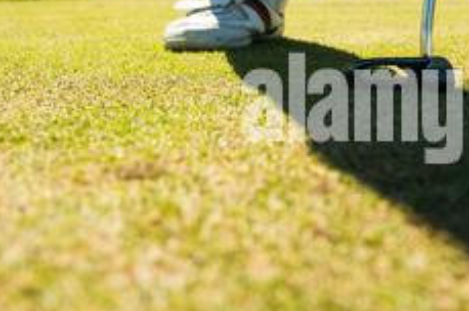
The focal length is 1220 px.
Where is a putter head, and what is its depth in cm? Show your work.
Position in the image: (410, 66)
Endpoints: (349, 66), (453, 68)
Apparent span = √((453 − 349)² + (68 − 66)²) = 104 px
Actual span ≈ 8.5 cm
Distance from the camera = focal length × actual span / apparent span = 1220 × 8.5 / 104 = 99.7 cm
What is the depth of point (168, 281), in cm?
65.8
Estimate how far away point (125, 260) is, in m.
0.672
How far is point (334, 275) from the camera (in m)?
0.661
